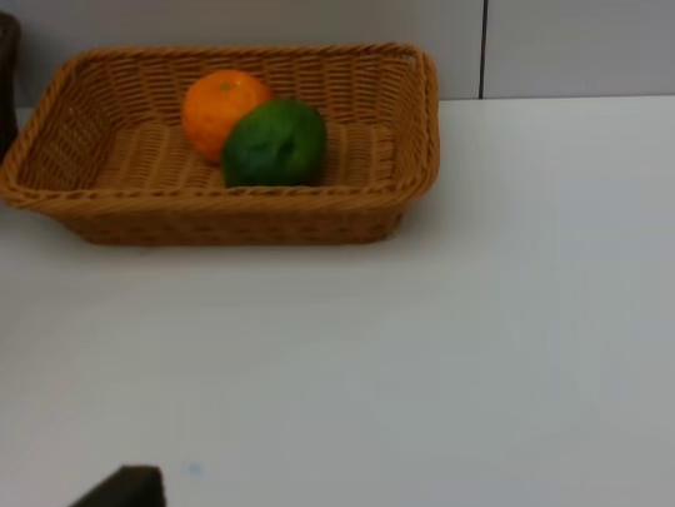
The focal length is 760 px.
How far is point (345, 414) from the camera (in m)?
0.451
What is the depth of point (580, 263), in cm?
53.3
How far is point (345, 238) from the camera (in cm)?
54.6
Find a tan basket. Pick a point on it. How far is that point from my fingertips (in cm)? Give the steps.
Where the fingertips would meet: at (418, 491), depth ≈ 12.0 cm
Tan basket: at (424, 113), depth ≈ 56.5 cm
Ahead = object depth - fingertip depth = 56.5 - 12.0 = 44.5 cm
Right of the fingertips ≈ 1.3 cm
Down from the fingertips ≈ -16.9 cm
Distance = √(ahead² + right² + down²) = √(44.5² + 1.3² + (-16.9)²) = 47.6 cm
